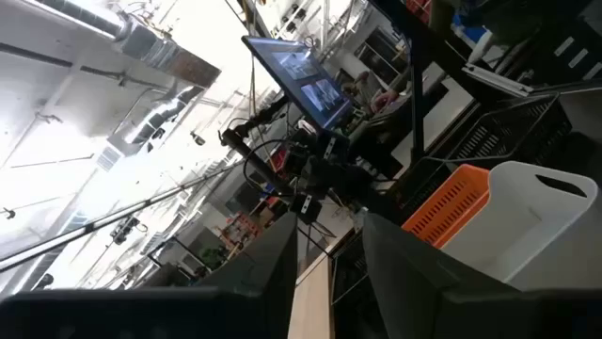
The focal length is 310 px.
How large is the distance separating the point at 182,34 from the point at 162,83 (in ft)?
2.984

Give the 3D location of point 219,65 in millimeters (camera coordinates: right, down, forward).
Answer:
(-1150, -1460, 4154)

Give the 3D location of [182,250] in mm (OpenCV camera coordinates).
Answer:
(-1783, 1160, 4481)

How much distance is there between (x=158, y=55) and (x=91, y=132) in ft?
4.140

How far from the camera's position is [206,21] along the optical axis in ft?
10.871

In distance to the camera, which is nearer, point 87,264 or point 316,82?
point 316,82

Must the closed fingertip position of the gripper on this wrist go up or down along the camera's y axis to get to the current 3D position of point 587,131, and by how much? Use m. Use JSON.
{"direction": "up", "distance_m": 0.076}

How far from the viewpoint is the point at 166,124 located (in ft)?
13.000

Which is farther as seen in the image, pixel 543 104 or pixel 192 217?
pixel 192 217

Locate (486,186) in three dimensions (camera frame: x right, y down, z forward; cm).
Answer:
(24.9, 2.0, 41.2)

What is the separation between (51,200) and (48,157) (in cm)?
68.4

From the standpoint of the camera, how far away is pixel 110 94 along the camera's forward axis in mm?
3223

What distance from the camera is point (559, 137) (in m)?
0.429

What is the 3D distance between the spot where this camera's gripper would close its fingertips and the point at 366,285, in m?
0.465

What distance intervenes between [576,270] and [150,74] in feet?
13.328

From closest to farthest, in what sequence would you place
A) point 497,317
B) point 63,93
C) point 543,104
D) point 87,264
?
point 497,317 < point 543,104 < point 63,93 < point 87,264

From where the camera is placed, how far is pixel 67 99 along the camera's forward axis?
281.5cm

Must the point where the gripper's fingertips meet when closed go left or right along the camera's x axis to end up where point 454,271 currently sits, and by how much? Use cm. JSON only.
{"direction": "right", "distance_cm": 2.2}

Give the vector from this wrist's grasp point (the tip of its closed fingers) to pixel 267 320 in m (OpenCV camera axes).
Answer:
(-0.017, 0.009, -0.052)

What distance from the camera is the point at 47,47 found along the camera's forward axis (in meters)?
2.353

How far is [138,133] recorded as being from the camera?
143.05 inches

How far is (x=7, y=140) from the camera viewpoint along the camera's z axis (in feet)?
8.486

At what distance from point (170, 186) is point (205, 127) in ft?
3.383

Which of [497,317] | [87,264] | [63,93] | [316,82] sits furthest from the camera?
[87,264]

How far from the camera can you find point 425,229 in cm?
47.6

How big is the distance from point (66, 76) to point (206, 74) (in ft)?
4.924

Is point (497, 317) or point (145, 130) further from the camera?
point (145, 130)
